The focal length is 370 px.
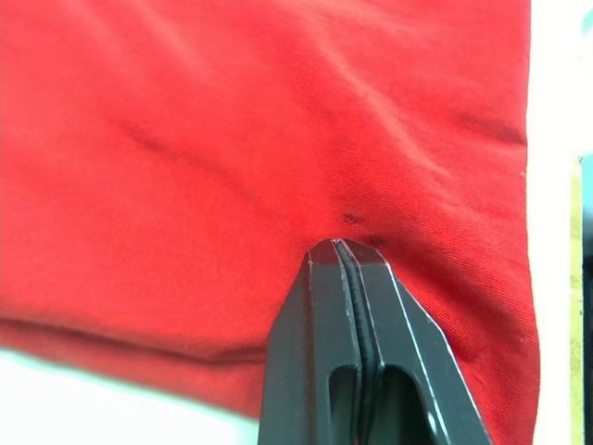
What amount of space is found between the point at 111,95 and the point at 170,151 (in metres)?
0.032

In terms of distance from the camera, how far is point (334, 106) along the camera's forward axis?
0.348 feet

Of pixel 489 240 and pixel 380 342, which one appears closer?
pixel 380 342

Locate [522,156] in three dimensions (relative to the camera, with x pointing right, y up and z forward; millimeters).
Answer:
(71, 21, 114)

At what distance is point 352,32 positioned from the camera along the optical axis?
12.5cm

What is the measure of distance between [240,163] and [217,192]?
0.011 m

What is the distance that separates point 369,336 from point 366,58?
0.095m

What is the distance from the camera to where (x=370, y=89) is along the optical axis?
4.46 inches

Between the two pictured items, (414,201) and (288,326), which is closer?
(288,326)

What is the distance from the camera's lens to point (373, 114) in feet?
0.347

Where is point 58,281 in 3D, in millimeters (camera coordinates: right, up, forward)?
(-61, -15, 93)

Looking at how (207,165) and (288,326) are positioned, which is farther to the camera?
(207,165)

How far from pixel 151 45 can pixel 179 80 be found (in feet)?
0.067

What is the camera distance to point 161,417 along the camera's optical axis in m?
0.087

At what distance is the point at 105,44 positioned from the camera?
12.7 cm

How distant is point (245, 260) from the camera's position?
96 millimetres

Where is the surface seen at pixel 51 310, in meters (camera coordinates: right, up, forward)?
(-0.062, -0.022, 0.092)

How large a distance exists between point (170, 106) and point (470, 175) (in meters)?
0.094

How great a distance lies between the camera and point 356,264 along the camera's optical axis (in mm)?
76

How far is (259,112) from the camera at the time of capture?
0.111 m

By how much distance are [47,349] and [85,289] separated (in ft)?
0.063
